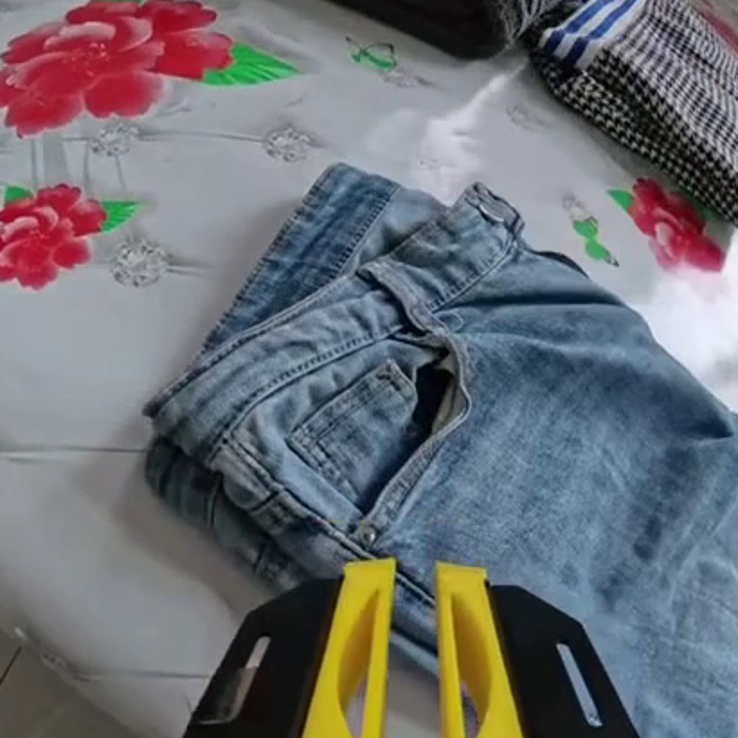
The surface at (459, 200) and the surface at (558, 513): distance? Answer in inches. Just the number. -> 8.5
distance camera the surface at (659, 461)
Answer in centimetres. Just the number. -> 33.1
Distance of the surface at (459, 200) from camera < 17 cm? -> No.
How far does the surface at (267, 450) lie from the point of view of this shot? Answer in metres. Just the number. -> 0.229
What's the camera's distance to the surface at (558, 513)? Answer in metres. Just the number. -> 0.284
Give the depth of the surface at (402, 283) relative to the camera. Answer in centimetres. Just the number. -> 30.4
